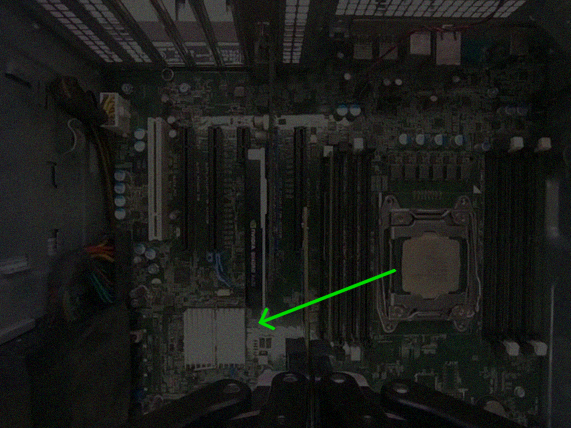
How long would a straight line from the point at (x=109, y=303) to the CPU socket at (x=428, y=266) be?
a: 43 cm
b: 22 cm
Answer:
b
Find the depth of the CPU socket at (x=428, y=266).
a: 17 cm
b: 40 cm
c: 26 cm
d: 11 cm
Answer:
c
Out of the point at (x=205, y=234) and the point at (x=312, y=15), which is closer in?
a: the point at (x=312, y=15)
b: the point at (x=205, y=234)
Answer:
a
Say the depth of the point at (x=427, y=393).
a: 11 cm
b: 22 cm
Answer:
a
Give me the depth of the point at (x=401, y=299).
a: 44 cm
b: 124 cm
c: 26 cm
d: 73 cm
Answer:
c
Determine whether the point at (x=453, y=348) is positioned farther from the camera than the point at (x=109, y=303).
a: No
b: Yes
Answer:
b
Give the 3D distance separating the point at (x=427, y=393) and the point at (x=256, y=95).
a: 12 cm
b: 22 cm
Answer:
b
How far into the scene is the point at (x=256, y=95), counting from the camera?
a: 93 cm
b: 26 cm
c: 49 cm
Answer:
b
